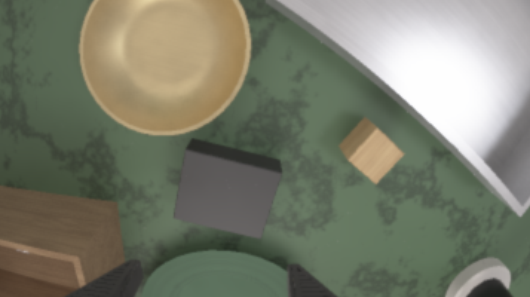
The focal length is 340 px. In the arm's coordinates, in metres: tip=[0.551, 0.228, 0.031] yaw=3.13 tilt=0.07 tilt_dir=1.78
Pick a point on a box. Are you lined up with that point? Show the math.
Box: at (226, 187)
Spot straight below the gripper: (226, 194)
Offset right in the image ≈ 0.000 m
Offset up in the image ≈ 0.006 m
Image right, in the arm's axes = (cos(yaw), sin(yaw)) = (cos(3.13), sin(3.13)) = (-1.000, 0.012)
Image up, in the arm's axes = (-sin(yaw), cos(yaw)) = (-0.012, -1.000)
Move = offset right × image right + offset up × image up = 0.000 × (-1.000, 0.012) + 0.006 × (-0.012, -1.000) = (0.000, -0.006) m
Target = tip + move = (0.551, 0.228) + (0.000, -0.006) = (0.551, 0.222) m
Distance to move = √(0.000² + (-0.006)²) = 0.006 m
Lined up (within 0.02 m)? 0.006 < 0.02, so yes
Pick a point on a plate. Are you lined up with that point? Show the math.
Plate: at (221, 282)
Spot straight below the gripper: (226, 194)
Offset right in the image ≈ -0.013 m
Offset up in the image ≈ -0.114 m
Image right, in the arm's axes = (cos(yaw), sin(yaw)) = (cos(3.13), sin(3.13)) = (-1.000, 0.012)
Image up, in the arm's axes = (-sin(yaw), cos(yaw)) = (-0.012, -1.000)
Move = offset right × image right + offset up × image up = -0.013 × (-1.000, 0.012) + (-0.114) × (-0.012, -1.000) = (0.014, 0.114) m
Target = tip + move = (0.551, 0.228) + (0.014, 0.114) = (0.565, 0.342) m
Distance to move = √(0.014² + 0.114²) = 0.115 m
Lined up (within 0.02 m)? 0.115 ≥ 0.02, so no
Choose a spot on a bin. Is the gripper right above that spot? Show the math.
Bin: at (457, 6)
Spot straight below the gripper: (226, 194)
Offset right in the image ≈ 0.189 m
Offset up in the image ≈ 0.157 m
Image right, in the arm's axes = (cos(yaw), sin(yaw)) = (cos(3.13), sin(3.13)) = (-1.000, 0.012)
Image up, in the arm's axes = (-sin(yaw), cos(yaw)) = (-0.012, -1.000)
Move = offset right × image right + offset up × image up = 0.189 × (-1.000, 0.012) + 0.157 × (-0.012, -1.000) = (-0.191, -0.155) m
Target = tip + move = (0.551, 0.228) + (-0.191, -0.155) = (0.360, 0.073) m
Distance to move = √((-0.191)² + (-0.155)²) = 0.246 m
Lined up (within 0.02 m)? 0.246 ≥ 0.02, so no
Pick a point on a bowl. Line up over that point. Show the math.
Bowl: at (165, 46)
Spot straight below the gripper: (226, 194)
Offset right in the image ≈ -0.046 m
Offset up in the image ≈ 0.112 m
Image right, in the arm's axes = (cos(yaw), sin(yaw)) = (cos(3.13), sin(3.13)) = (-1.000, 0.012)
Image up, in the arm's axes = (-sin(yaw), cos(yaw)) = (-0.012, -1.000)
Move = offset right × image right + offset up × image up = -0.046 × (-1.000, 0.012) + 0.112 × (-0.012, -1.000) = (0.045, -0.113) m
Target = tip + move = (0.551, 0.228) + (0.045, -0.113) = (0.596, 0.115) m
Distance to move = √(0.045² + (-0.113)²) = 0.122 m
Lined up already (within 0.02 m)? 0.122 ≥ 0.02, so no
